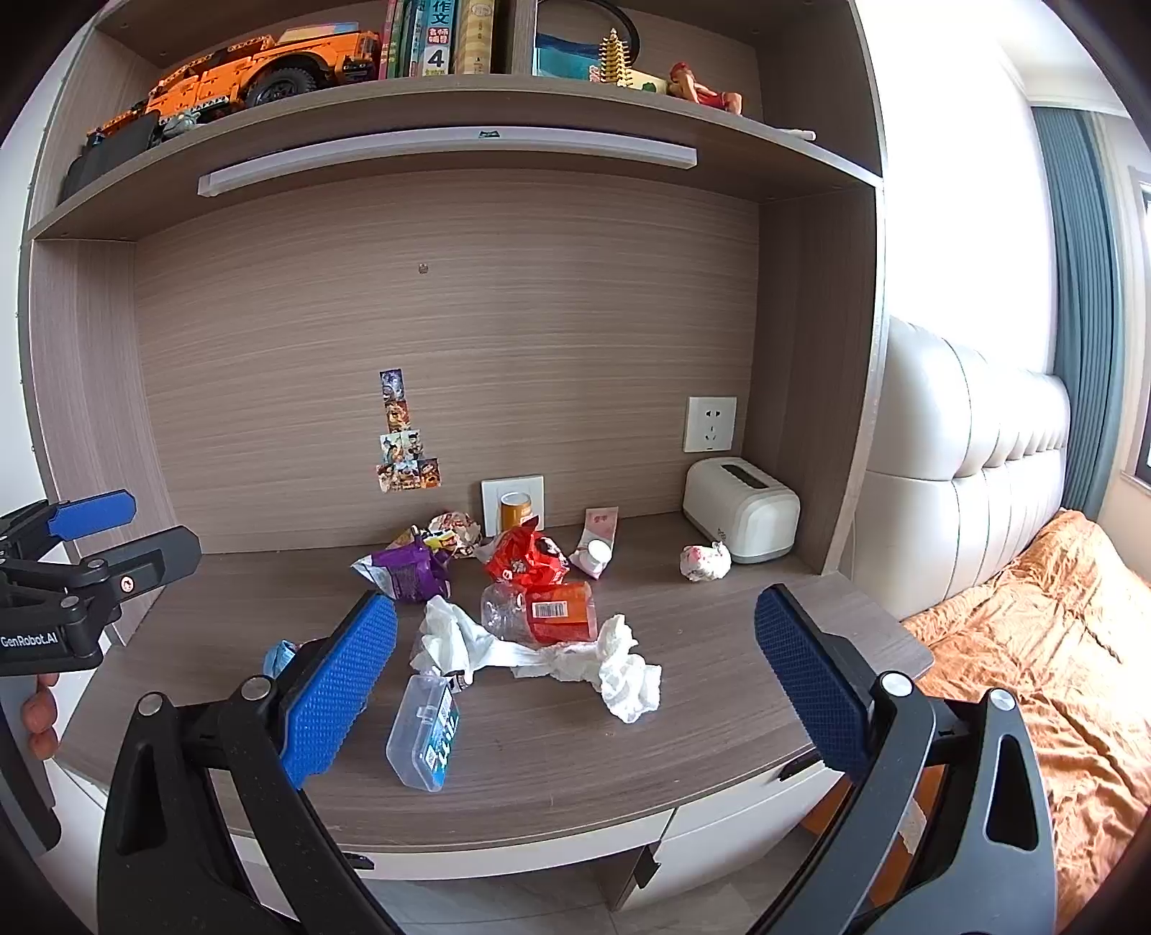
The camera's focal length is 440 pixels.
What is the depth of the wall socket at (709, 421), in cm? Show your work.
Actual size ≈ 8.2 cm
Opposite edges: (707, 451), (711, 397)
Size in the image = √((711 - 707)² + (451 - 397)²) = 54 px
Depth = focal length × actual size / size in the image = 440 × 8.2 / 54 = 66.8 cm
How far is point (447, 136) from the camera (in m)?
0.29
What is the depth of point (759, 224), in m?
0.54
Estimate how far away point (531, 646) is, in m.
0.40
